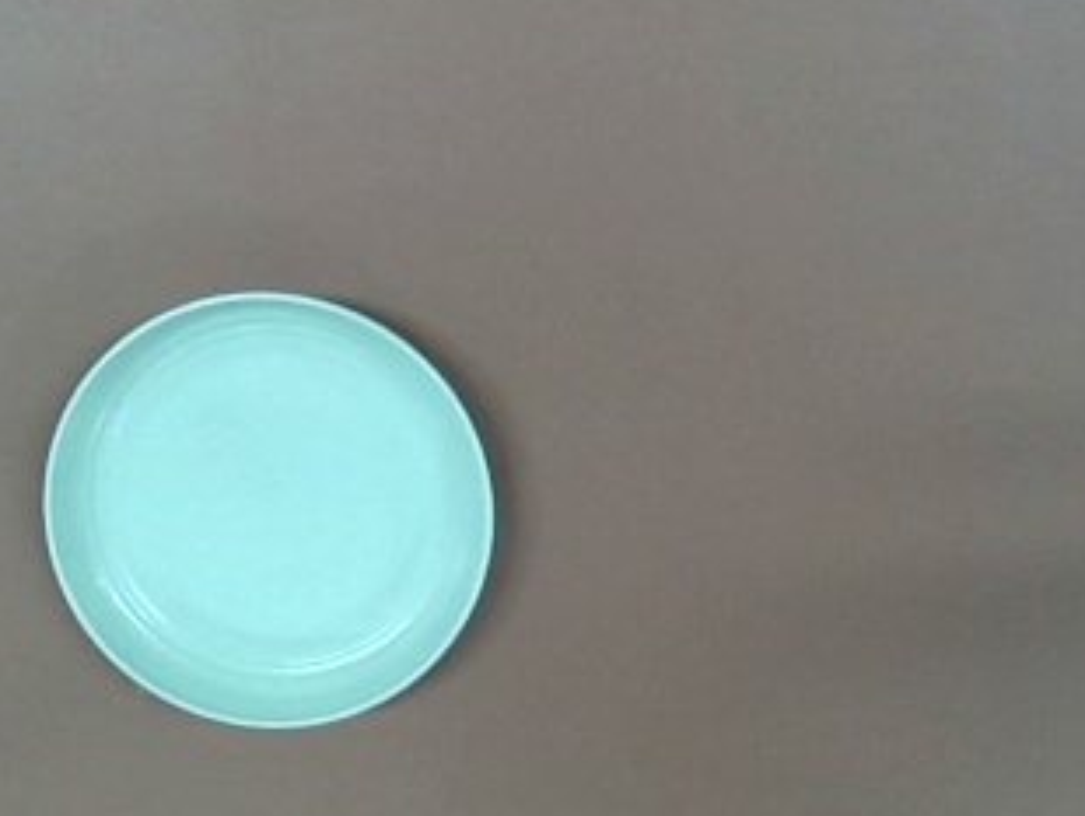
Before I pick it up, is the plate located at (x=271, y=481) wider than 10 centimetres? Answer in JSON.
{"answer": true}

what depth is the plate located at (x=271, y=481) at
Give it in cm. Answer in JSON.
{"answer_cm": 61.2}

